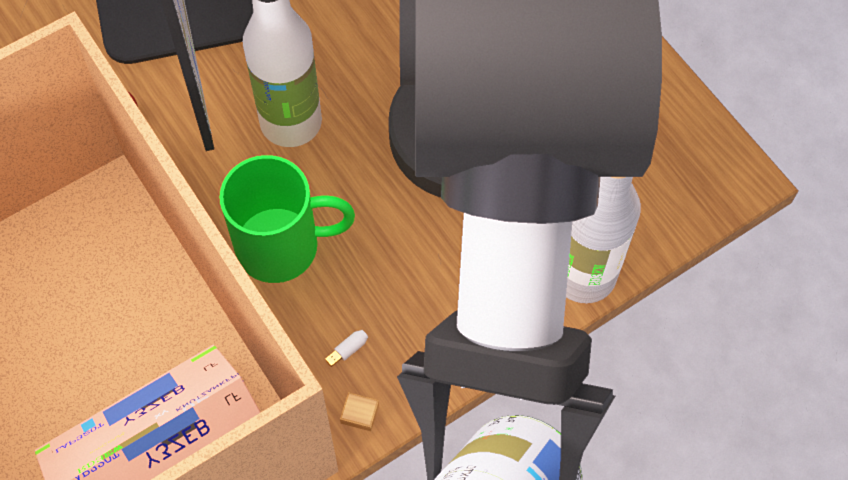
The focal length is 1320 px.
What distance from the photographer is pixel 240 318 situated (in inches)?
42.79

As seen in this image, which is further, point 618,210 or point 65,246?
point 65,246

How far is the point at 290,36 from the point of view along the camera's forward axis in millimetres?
1118

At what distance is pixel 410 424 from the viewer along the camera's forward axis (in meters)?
1.146

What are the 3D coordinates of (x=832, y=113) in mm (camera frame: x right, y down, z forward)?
(672, -208, 2174)

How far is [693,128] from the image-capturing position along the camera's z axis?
4.174 feet

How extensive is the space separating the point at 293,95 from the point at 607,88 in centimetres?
58.5

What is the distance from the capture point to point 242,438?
35.98 inches

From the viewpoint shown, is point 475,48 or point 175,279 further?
point 175,279

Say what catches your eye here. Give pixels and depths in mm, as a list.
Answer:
- block (359, 411): 1134 mm
- mug (271, 207): 1224 mm

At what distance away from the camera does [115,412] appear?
1.104 m

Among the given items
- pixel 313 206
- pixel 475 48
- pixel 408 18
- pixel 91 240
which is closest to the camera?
pixel 475 48

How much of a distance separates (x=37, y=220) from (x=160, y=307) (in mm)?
149

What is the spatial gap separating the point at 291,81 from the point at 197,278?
200mm

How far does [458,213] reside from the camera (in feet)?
4.042

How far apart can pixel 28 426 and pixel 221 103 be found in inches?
14.02

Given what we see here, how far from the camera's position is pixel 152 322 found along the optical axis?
1.181 meters

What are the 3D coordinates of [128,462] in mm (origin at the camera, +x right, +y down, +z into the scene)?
(-234, 176, 1045)
